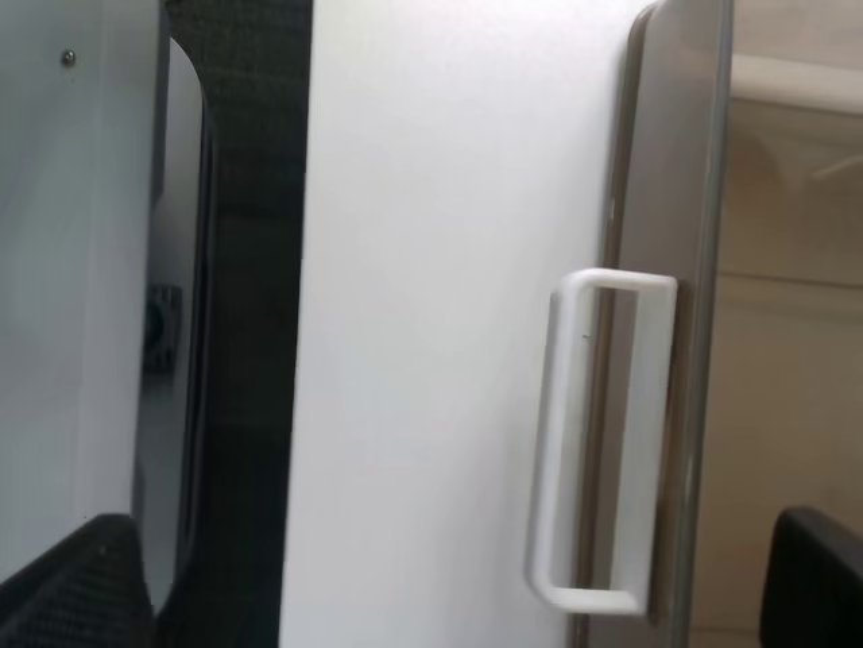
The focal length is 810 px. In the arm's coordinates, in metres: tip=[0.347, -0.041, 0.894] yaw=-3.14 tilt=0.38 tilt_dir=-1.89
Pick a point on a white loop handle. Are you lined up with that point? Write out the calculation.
White loop handle: at (549, 432)
Where the gripper would land: (380, 400)
Error right in the picture ≈ 0.044 m
Error up in the picture ≈ -0.002 m
Picture right, in the arm's axes = (cos(yaw), sin(yaw)) = (cos(-3.14), sin(-3.14)) = (-1.000, -0.002)
Picture up, in the arm's axes = (-sin(yaw), cos(yaw)) = (0.002, -1.000)
Move = error right · picture right + error up · picture up = 0.044 · (-1.000, -0.002) + (-0.002) · (0.002, -1.000) = (-0.044, 0.002) m
Goal = tip + move = (0.347, -0.041) + (-0.044, 0.002) = (0.303, -0.039) m
Length of the move = √((-0.044)² + 0.002²) = 0.044 m
Lined up (within 0.02 m)? 0.044 ≥ 0.02, so no
